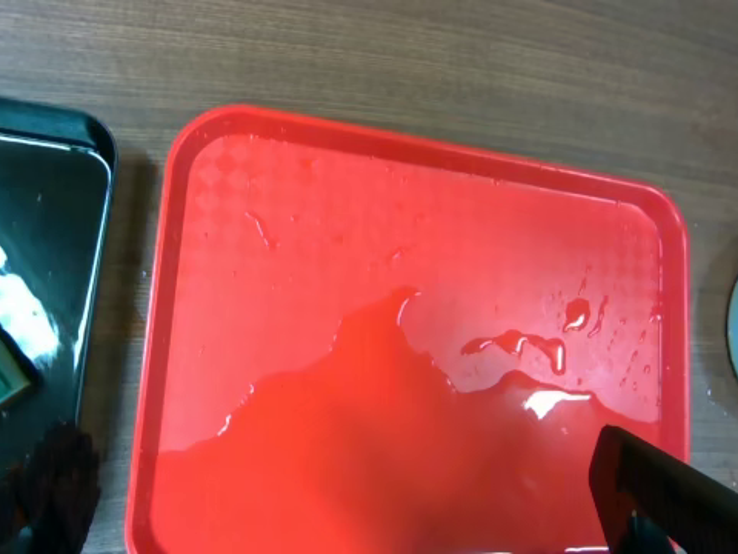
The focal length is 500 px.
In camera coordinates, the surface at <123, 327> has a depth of twenty-nine centimetres.
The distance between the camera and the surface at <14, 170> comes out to twenty-eight centimetres.
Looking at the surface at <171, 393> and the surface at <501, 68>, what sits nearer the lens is the surface at <171, 393>.
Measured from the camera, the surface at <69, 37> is thirty centimetres away.
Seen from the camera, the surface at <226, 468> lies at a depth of thirty centimetres.
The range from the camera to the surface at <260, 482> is thirty-one centimetres.
